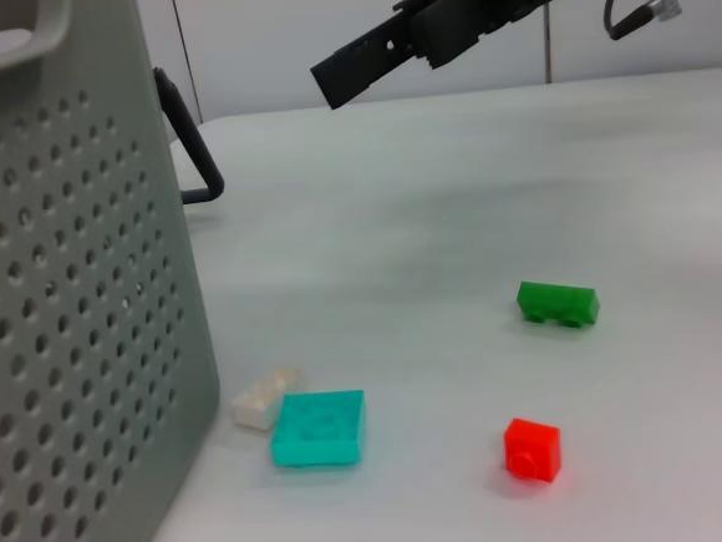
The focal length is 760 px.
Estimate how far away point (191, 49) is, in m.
0.866
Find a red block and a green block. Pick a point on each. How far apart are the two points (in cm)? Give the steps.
Red block: pixel (532, 449), depth ≈ 24.8 cm
Green block: pixel (559, 302), depth ≈ 33.1 cm
Difference across the image ≈ 5.7 cm
Depth difference = 33.1 − 24.8 = 8.3 cm
Distance = √(difference across the image² + depth difference²) = √(5.7² + 8.3²) = 10.1 cm
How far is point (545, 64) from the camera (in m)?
0.757
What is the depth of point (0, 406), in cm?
18.0
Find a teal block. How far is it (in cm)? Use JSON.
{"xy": [320, 427], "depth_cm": 27.9}
